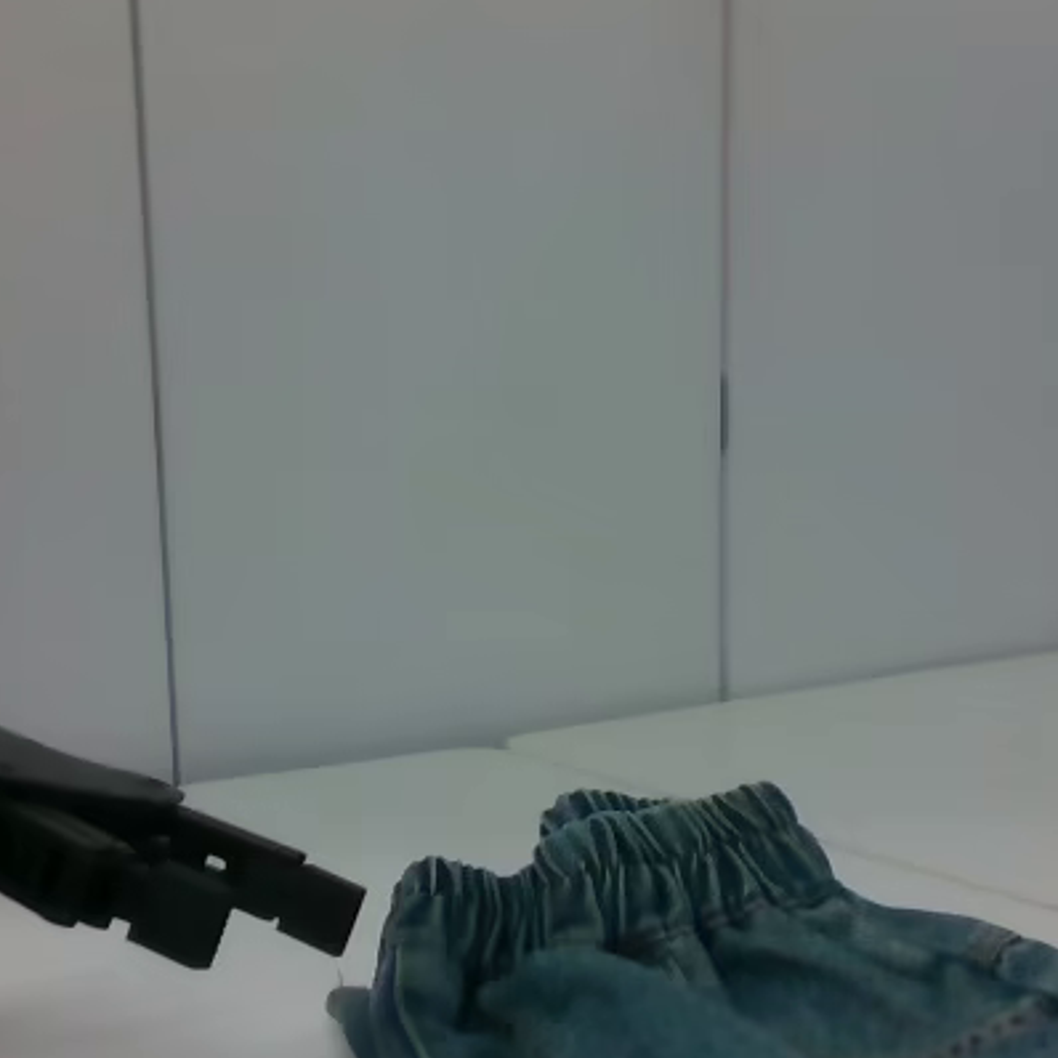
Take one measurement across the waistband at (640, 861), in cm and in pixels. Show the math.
Physical size ~ 14.1 cm
Endpoints: (393, 909), (806, 830)
Size in pixels = sqrt((806 - 393)**2 + (909 - 830)**2) = 420 px
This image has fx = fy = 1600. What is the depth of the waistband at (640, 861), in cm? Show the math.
Depth = focal length * physical size / size in pixels = 1600 * 14.1 / 420 = 53.7 cm
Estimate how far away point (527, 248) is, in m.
0.932
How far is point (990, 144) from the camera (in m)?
1.113
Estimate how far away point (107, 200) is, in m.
0.805
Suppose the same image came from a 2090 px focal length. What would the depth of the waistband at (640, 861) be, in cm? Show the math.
Depth = focal length * physical size / size in pixels = 2090 * 14.1 / 420 = 70.2 cm
